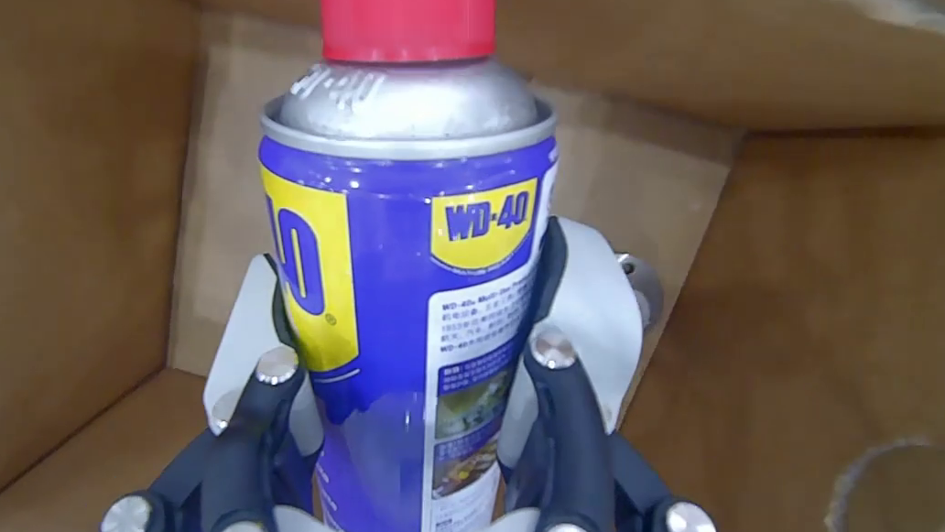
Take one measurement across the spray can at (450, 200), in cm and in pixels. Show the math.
Actual span ≈ 5.6 cm
Edge pixels: (272, 227), (551, 185)
Span in the image = √((551 - 272)² + (227 - 185)²) = 282 px
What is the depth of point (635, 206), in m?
0.228
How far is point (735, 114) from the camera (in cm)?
18.0
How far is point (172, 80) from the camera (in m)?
0.220
